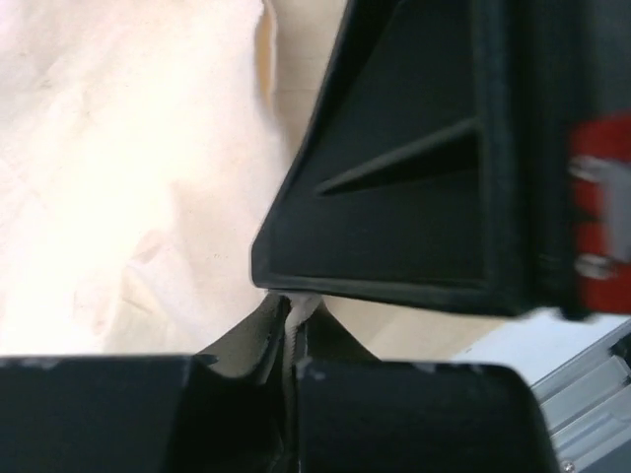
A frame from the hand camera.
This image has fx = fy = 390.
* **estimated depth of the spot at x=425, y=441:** 3 cm.
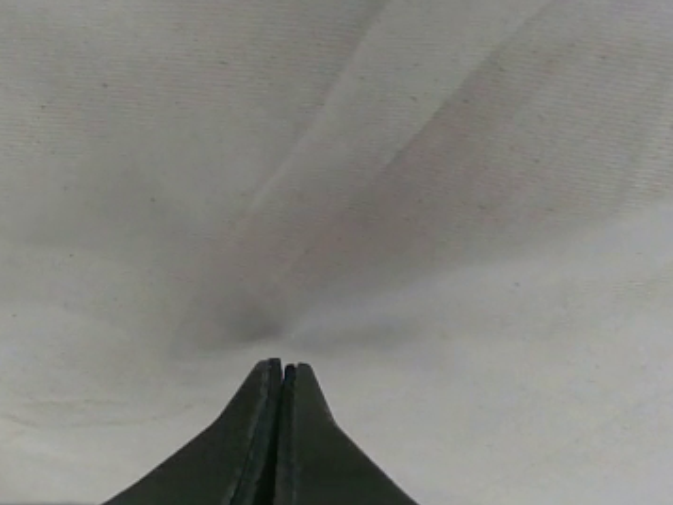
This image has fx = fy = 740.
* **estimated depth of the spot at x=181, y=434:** 18 cm.
